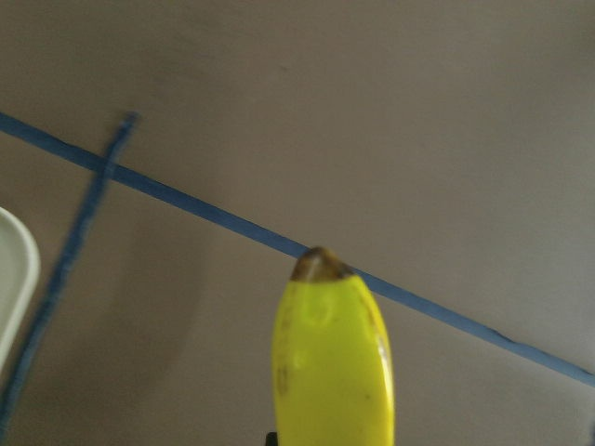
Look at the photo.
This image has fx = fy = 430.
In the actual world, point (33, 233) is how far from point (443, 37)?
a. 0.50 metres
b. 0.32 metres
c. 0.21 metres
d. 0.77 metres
b.
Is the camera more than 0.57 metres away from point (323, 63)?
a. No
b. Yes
a.
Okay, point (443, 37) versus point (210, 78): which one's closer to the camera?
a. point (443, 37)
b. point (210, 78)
b.
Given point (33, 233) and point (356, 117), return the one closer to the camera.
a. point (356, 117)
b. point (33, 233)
b.
